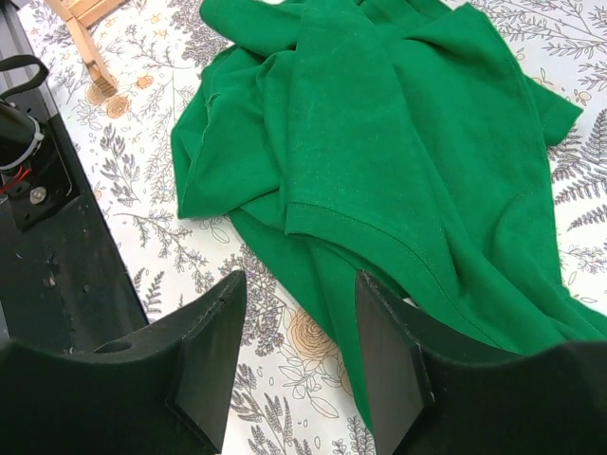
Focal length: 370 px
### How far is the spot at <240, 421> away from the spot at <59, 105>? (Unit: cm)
about 39.9 centimeters

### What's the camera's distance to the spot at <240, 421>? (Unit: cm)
about 24.8 centimeters

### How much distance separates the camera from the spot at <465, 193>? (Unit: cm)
about 25.0 centimeters

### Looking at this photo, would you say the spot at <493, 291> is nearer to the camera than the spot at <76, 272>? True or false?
true

